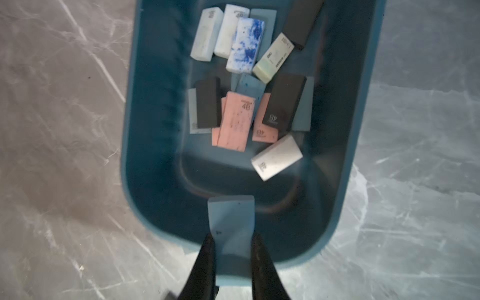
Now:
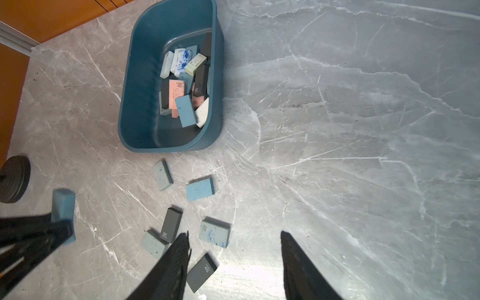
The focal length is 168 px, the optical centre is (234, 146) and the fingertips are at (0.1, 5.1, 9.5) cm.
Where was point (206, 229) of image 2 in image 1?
out of view
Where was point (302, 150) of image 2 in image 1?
[429, 261]
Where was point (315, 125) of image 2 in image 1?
[464, 231]
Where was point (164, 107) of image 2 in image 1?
[203, 127]
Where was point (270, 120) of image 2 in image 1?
[388, 198]
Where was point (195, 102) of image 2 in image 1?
[262, 133]
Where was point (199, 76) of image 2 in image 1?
[286, 95]
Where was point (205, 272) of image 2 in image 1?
out of view
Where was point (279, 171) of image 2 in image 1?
[383, 278]
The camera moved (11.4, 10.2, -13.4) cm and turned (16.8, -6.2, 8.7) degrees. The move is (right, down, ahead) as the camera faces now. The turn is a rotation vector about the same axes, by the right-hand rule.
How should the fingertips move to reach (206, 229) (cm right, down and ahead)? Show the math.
In image 1: out of view, so can't triangulate
Depth ≈ 25.0 cm
Right of the camera ≈ -4.1 cm
Down from the camera ≈ 11.5 cm
From the fingertips = (right, down, depth) − fingertips = (-4.1, 11.5, 25.0) − (0.1, 5.1, 9.5) = (-4.2, 6.4, 15.5) cm
Between the fingers? no
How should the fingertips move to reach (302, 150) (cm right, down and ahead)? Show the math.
In image 1: (429, 261)
Lens distortion: small
With the camera's turn undone = (429, 261) rotated by (-16.8, 6.2, -8.7) degrees = (584, 336)
Shift in x = 584 − 302 = 282 px
Pixels from centre = 584 − 234 = 350 px
Depth = (focal length × move right − pixels from centre × move ahead) / shift = (168 × 11.4 − 350 × (-13.4)) / 282 = (1915.2 − (-4690)) / 282 = 6605.2 / 282 = 23.4 cm
Right of the camera = (x − centre x) × depth / focal length = (302 − 234) × 23.4 / 168 = 9.5 cm
Down from the camera = (y − centre y) × depth / focal length = (150 − 146) × 23.4 / 168 = 0.6 cm
From the fingertips = (right, down, depth) − fingertips = (9.5, 0.6, 23.4) − (0.1, 5.1, 9.5) = (9.4, -4.5, 13.9) cm
Between the fingers? no
